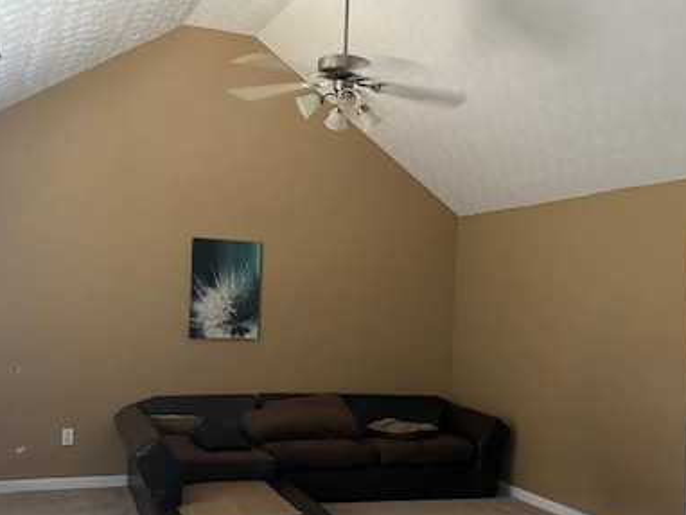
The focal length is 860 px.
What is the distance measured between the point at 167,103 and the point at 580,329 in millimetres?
3503

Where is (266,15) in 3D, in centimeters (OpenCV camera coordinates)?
(-54, -175, 633)

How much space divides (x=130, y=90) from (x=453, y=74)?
2551 millimetres

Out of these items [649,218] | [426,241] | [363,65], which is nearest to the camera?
[363,65]

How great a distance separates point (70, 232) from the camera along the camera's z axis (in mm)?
6389

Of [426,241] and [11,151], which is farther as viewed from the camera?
[426,241]

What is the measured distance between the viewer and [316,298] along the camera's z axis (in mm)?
7053

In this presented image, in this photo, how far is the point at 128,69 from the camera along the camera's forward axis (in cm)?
656

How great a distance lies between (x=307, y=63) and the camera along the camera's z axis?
21.8 feet

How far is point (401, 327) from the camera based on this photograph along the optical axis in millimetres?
7286

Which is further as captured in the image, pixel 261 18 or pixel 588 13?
pixel 261 18

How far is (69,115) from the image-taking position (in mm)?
6397

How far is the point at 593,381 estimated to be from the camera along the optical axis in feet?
18.5

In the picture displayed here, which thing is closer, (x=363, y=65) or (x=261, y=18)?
(x=363, y=65)

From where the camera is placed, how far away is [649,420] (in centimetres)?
512

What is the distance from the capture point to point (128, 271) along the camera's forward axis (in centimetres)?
651

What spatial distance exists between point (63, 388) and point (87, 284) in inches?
30.5

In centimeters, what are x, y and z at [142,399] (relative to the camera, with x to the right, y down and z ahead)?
(-150, 107, 651)

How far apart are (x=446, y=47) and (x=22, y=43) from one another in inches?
93.2

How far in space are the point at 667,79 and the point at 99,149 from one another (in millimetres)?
4054

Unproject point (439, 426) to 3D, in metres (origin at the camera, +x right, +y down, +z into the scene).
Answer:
(0.79, 1.38, 6.91)

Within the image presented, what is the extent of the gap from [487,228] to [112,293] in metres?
3.01

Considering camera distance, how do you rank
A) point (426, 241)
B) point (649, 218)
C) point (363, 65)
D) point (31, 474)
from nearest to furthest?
point (363, 65) → point (649, 218) → point (31, 474) → point (426, 241)
